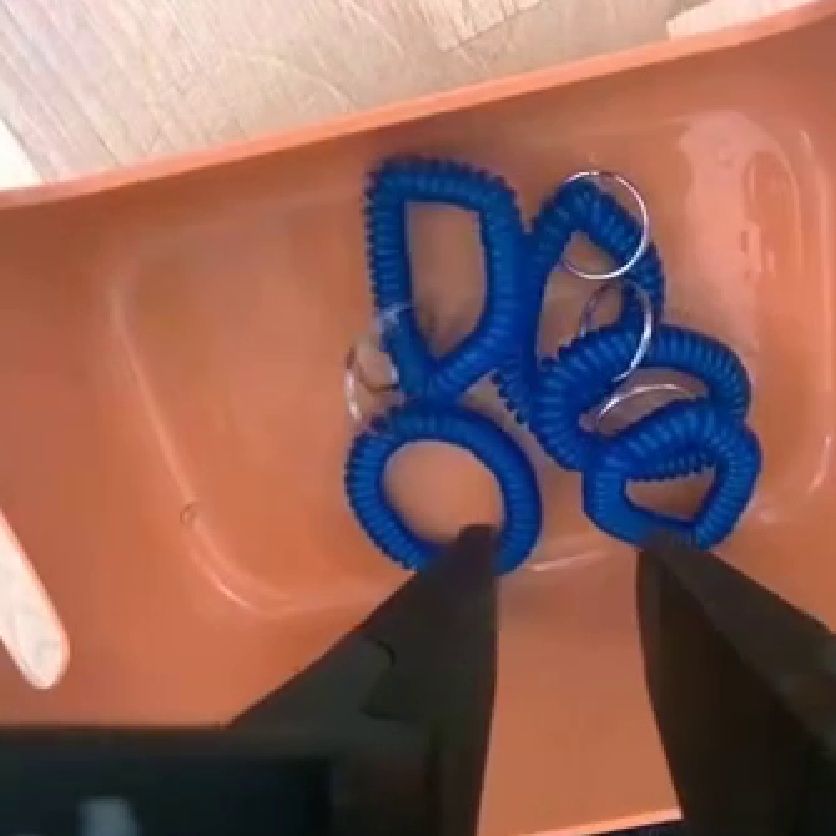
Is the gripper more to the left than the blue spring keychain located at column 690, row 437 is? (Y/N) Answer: Y
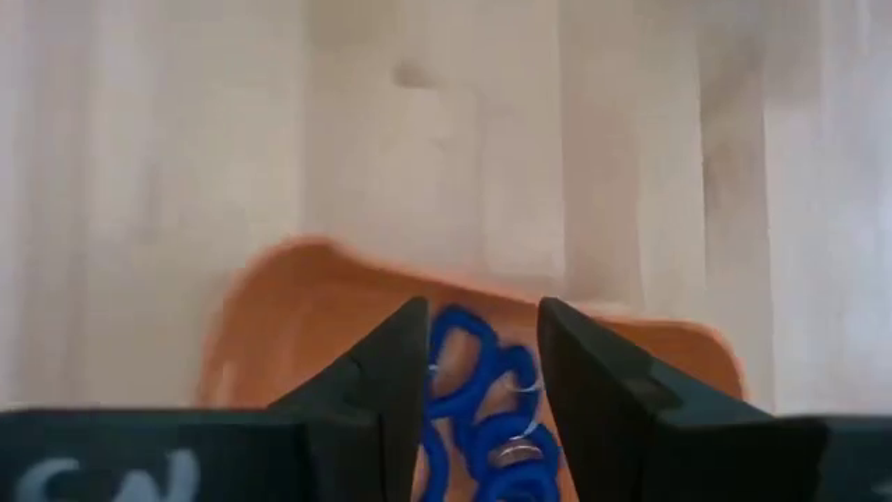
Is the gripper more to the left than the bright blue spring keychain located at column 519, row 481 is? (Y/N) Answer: Y
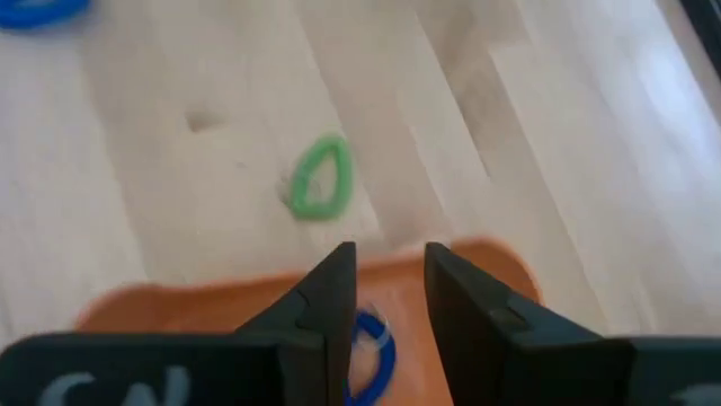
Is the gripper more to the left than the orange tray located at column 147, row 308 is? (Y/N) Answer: N
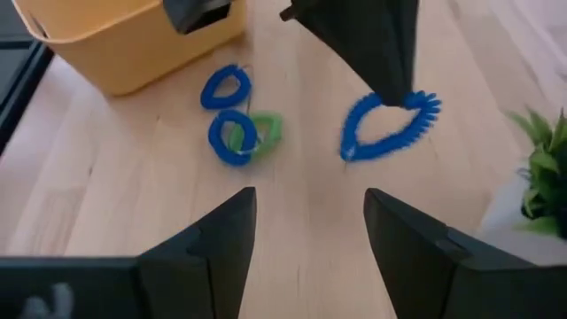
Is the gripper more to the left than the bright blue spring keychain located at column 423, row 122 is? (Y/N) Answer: Y
